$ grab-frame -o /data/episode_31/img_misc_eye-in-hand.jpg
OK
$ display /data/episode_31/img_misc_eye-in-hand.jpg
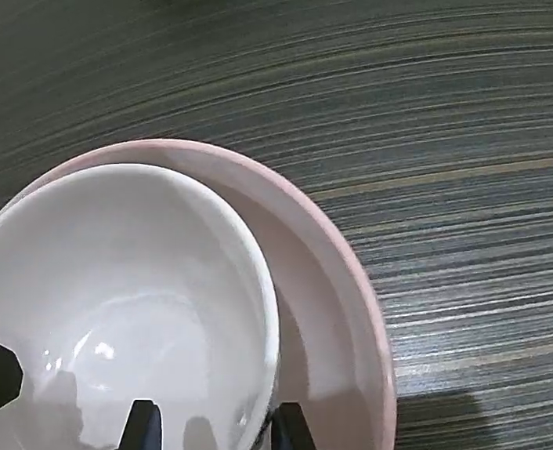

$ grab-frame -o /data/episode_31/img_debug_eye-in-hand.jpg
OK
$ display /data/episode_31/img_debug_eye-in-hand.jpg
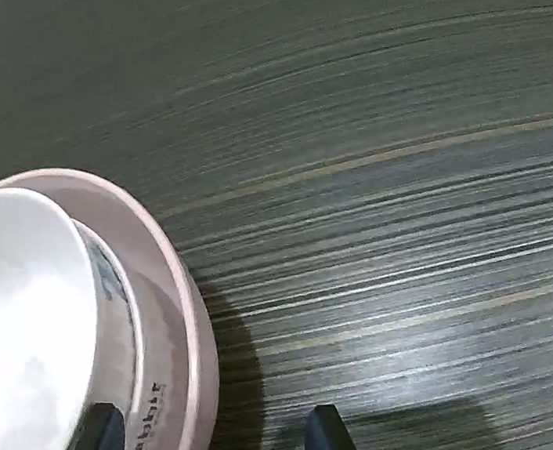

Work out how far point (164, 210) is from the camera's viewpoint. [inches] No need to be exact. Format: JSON {"result_in": 8}
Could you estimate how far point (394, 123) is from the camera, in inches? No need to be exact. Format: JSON {"result_in": 8}
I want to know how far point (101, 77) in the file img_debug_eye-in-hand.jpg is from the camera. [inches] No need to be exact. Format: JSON {"result_in": 10}
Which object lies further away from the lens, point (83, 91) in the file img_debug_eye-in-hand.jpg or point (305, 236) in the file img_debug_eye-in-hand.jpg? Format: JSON {"result": "point (83, 91) in the file img_debug_eye-in-hand.jpg"}
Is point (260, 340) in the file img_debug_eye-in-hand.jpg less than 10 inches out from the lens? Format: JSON {"result": true}
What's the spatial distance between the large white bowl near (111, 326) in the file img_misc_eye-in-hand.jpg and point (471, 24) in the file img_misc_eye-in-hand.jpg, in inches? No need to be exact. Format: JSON {"result_in": 8}
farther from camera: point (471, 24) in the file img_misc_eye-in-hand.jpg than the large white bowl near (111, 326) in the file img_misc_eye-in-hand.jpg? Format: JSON {"result": true}
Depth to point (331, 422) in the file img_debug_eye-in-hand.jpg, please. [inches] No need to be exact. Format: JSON {"result_in": 4}
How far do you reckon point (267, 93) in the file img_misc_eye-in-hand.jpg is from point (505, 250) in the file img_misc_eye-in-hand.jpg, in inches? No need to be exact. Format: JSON {"result_in": 5}
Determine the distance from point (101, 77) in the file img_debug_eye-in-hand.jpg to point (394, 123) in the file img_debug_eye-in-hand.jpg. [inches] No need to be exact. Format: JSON {"result_in": 7}
